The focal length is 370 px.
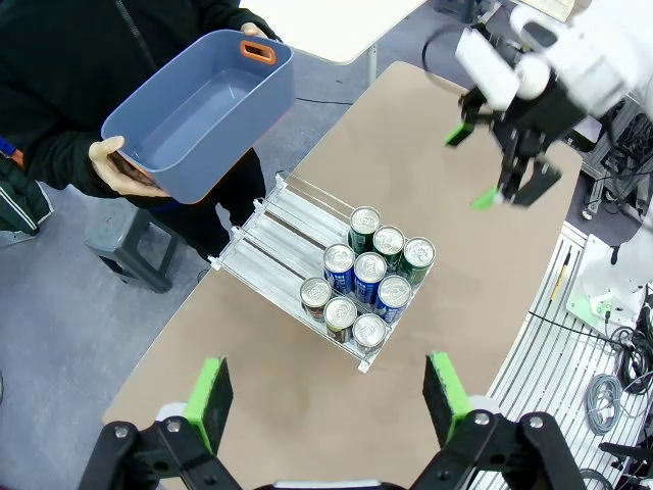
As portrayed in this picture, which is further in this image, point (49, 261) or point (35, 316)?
point (49, 261)

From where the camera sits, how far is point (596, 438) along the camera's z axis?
0.645m

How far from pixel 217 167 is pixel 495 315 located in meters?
0.574

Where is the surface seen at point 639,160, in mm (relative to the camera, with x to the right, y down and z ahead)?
(1690, -471, 1433)

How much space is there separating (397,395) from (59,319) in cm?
192.4

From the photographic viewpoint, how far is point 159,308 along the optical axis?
1650 mm

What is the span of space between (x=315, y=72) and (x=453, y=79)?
0.902 metres

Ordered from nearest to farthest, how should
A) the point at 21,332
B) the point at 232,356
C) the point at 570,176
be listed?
the point at 232,356 < the point at 570,176 < the point at 21,332

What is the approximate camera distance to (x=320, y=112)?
2085mm

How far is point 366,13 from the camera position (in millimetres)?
1061

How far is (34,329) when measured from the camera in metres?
1.615

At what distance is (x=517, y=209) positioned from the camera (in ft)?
2.455

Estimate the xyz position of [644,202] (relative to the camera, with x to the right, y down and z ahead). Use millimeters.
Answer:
(1862, -265, 1568)

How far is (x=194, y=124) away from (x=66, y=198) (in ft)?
6.665

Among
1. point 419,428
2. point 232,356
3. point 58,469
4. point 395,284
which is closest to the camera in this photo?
point 395,284

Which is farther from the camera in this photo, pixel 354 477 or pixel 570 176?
pixel 570 176

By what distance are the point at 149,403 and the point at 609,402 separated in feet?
3.500

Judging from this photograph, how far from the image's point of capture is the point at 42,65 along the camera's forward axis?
1.307 ft

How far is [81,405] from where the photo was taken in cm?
144.6

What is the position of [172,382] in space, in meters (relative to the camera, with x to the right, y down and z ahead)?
(-0.309, 0.268, 0.653)

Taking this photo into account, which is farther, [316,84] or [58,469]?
[316,84]

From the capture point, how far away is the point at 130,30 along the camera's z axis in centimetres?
47.7

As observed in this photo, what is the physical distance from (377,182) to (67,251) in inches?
76.75
